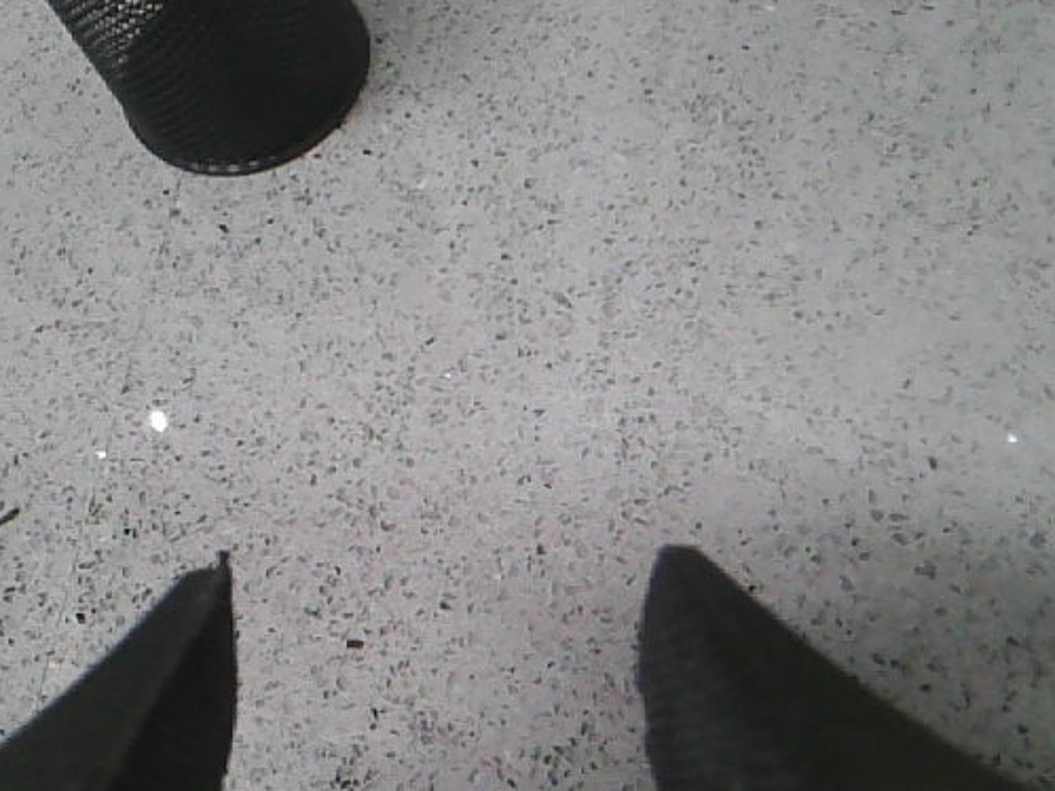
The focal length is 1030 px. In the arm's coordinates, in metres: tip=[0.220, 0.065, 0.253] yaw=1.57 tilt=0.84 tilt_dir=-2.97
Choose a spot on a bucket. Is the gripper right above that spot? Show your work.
Bucket: at (178, 20)
Going straight down, the gripper lands at: (565, 753)
Gap right in the image ≈ -0.075 m
Gap up in the image ≈ 0.169 m
Image right, in the arm's axes = (cos(yaw), sin(yaw)) = (cos(1.57), sin(1.57)) = (0.001, 1.000)
Image up, in the arm's axes = (-sin(yaw), cos(yaw)) = (-1.000, 0.001)
Move = gap right * image right + gap up * image up = -0.075 * (0.001, 1.000) + 0.169 * (-1.000, 0.001) = (-0.169, -0.075) m
Goal = tip + move = (0.220, 0.065) + (-0.169, -0.075) = (0.051, -0.010) m
Distance to move = sqrt((-0.169)^2 + (-0.075)^2) = 0.185 m
Lined up (within 0.02 m)? 0.185 >= 0.02, so no
